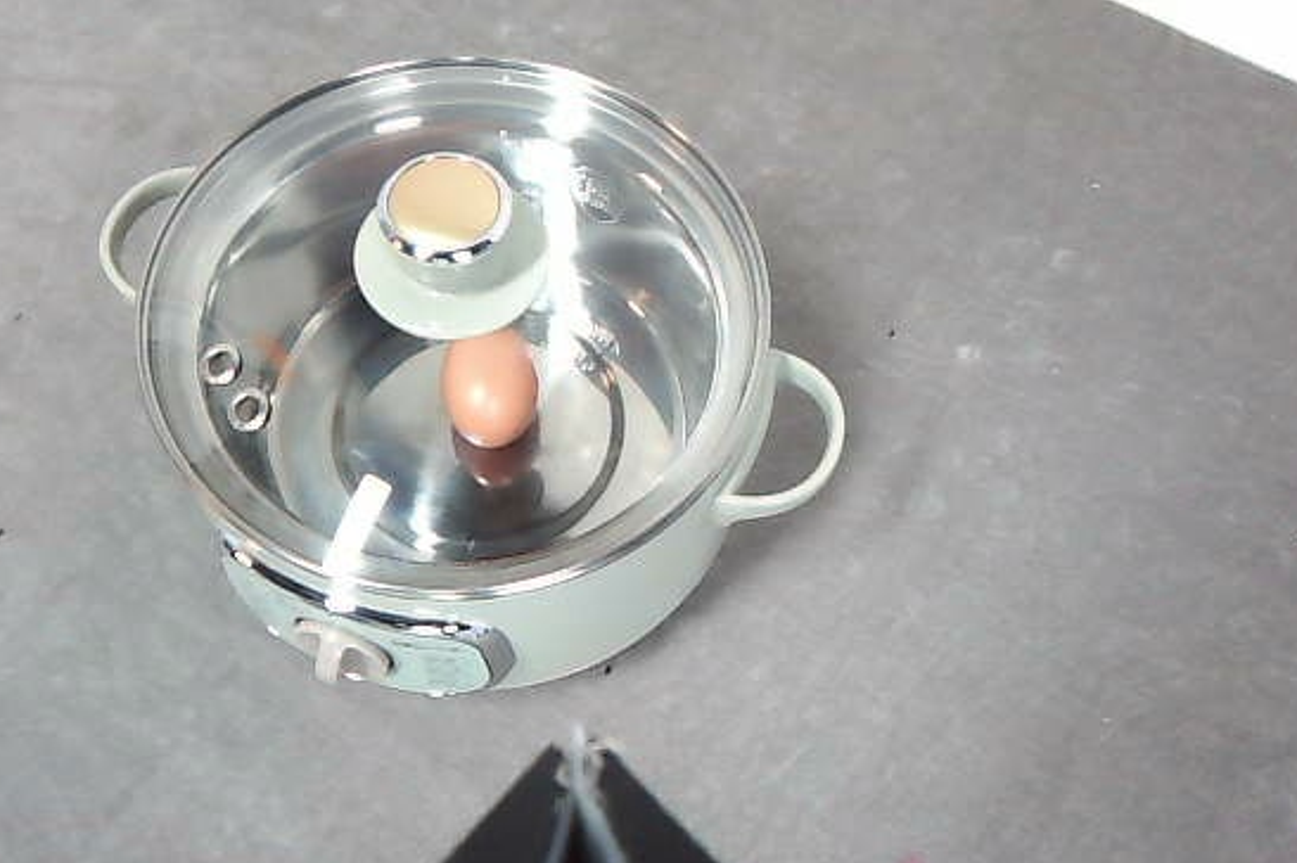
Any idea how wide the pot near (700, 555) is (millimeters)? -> Around 232 millimeters across.
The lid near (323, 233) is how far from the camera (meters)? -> 0.457 meters or so.
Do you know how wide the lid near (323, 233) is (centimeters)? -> Approximately 23.6 centimeters.
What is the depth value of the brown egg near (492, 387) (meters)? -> Close to 0.446 meters.
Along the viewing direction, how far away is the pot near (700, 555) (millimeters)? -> The depth is 435 millimeters.
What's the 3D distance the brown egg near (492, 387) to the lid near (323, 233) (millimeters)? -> Approximately 100 millimeters.
